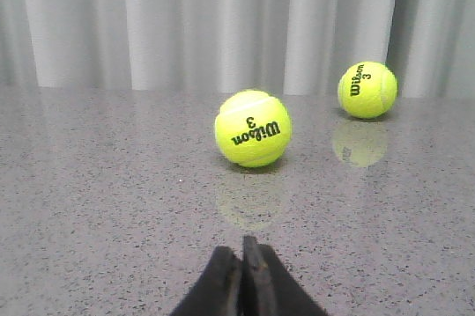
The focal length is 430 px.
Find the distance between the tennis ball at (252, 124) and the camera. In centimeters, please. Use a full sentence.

The image puts the tennis ball at (252, 124) at a depth of 35.9 centimetres.

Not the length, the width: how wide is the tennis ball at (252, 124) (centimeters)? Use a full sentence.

The span of the tennis ball at (252, 124) from edge to edge is 6.7 centimetres.

